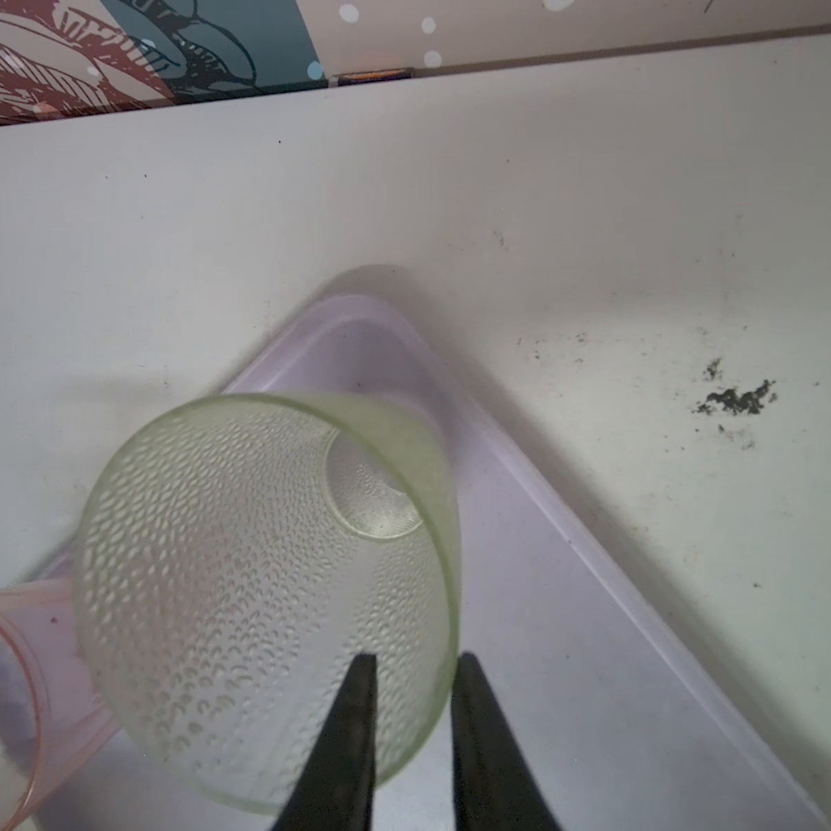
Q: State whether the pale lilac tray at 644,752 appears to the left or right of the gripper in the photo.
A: Right
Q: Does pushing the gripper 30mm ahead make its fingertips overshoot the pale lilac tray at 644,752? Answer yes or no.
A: No
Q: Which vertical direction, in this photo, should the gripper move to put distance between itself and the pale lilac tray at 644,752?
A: Up
